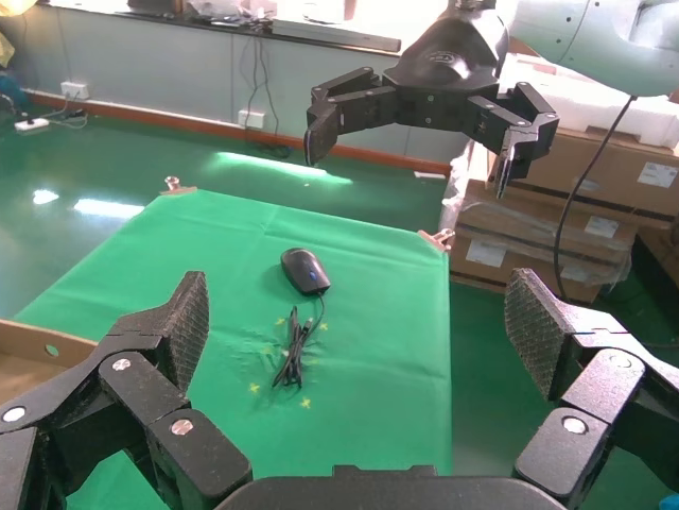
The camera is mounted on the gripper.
Any idea how wide the mouse at <307, 269> is? Answer in centimeters. Just the number.
=> 5.9
camera to the mouse at <307, 269> distance pls
Answer in centimeters. Just the number.
=> 73.4
